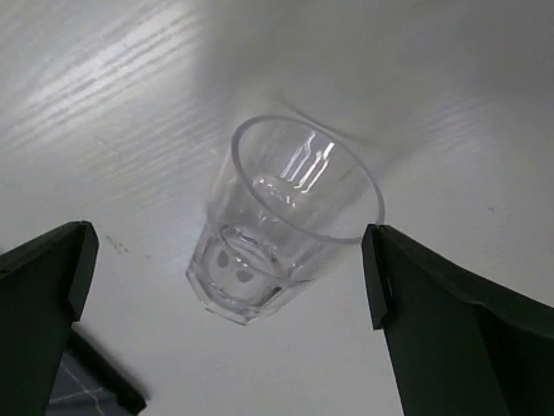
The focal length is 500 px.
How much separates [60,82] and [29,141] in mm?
35

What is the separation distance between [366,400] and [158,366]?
0.124 metres

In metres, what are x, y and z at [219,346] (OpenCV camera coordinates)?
(-0.033, 0.078, 0.283)

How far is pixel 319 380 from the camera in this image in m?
0.293

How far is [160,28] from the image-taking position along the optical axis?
0.616 feet

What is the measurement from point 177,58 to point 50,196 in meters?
0.098

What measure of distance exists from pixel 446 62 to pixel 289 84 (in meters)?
0.061

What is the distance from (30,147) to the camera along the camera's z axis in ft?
0.720

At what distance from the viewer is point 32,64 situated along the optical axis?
0.198 m

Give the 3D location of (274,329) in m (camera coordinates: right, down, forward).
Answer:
(-0.002, 0.066, 0.273)

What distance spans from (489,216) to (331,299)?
0.086m

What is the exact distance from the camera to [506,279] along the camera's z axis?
0.247 meters

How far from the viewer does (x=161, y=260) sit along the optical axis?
0.252m

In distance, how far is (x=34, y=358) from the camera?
0.114 metres

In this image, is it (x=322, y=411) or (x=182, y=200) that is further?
(x=322, y=411)

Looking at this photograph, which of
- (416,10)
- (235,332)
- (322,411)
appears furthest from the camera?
(322,411)

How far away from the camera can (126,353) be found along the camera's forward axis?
0.291 meters

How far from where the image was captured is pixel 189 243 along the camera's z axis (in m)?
0.245

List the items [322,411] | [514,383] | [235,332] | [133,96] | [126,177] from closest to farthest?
[514,383]
[133,96]
[126,177]
[235,332]
[322,411]

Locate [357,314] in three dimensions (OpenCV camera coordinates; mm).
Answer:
(41, 55, 264)

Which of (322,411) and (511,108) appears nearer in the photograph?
(511,108)

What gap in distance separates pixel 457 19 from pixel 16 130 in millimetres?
192

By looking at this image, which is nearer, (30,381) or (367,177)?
(30,381)
